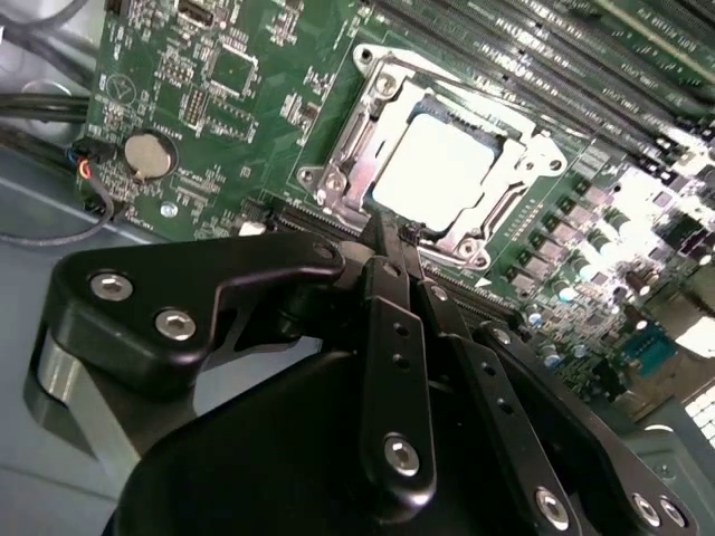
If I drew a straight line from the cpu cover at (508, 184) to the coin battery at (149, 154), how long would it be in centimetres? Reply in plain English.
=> Looks like 15.8 cm.
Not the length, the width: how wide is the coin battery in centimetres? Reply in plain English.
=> 2.3 cm or so.
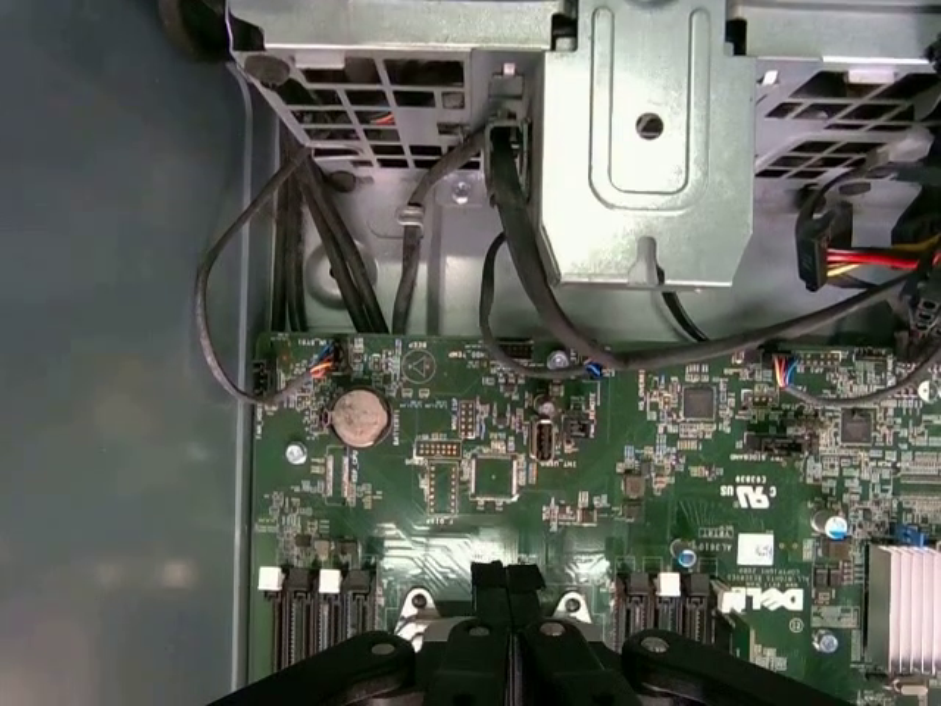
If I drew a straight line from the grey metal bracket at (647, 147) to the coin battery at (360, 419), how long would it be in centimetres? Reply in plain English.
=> Looks like 13.0 cm.
